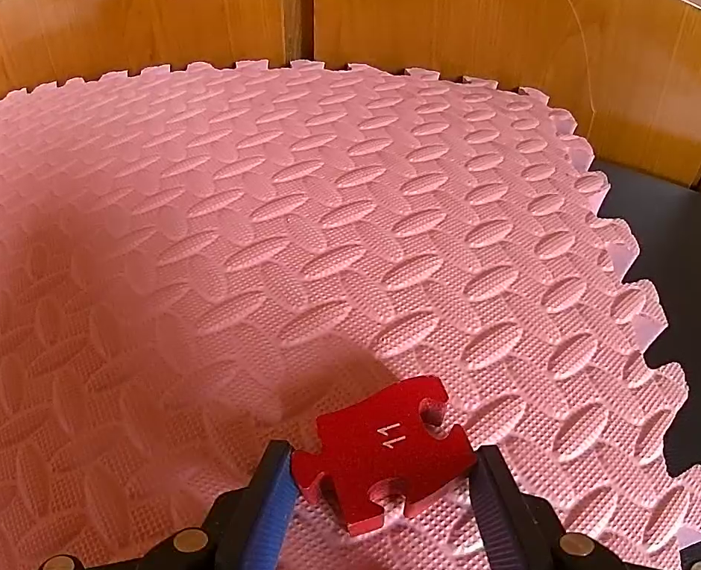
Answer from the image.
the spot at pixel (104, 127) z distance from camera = 0.28 meters.
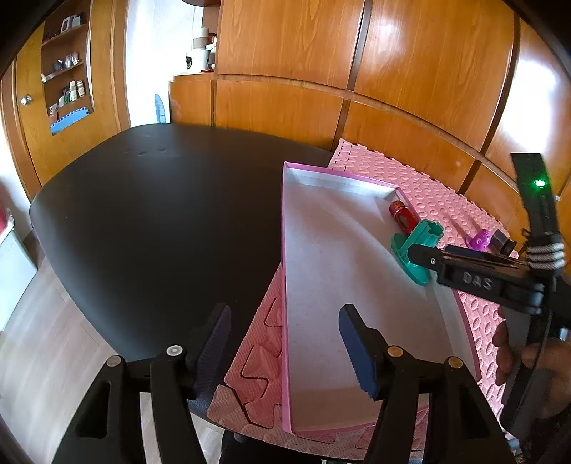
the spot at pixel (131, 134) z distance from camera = 0.53 meters.
